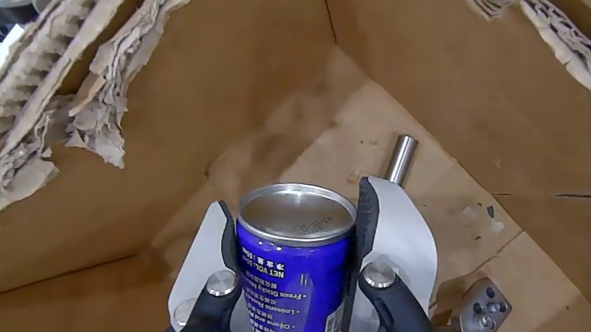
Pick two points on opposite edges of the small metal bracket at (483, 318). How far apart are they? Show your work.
Actual span: about 2.8 cm
Edge pixels: (461, 302), (498, 329)
Span in pixels = sqrt((498 - 461)^2 + (329 - 302)^2) = 46 px
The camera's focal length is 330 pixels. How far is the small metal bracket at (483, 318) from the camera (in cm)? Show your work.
Depth = focal length * actual span / span in pixels = 330 * 2.8 / 46 = 20.1 cm
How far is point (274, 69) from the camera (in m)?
0.184
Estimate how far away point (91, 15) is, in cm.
9.0
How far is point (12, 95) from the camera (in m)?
0.092
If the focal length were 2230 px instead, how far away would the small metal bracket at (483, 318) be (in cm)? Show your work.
Depth = focal length * actual span / span in pixels = 2230 * 2.8 / 46 = 135.7 cm
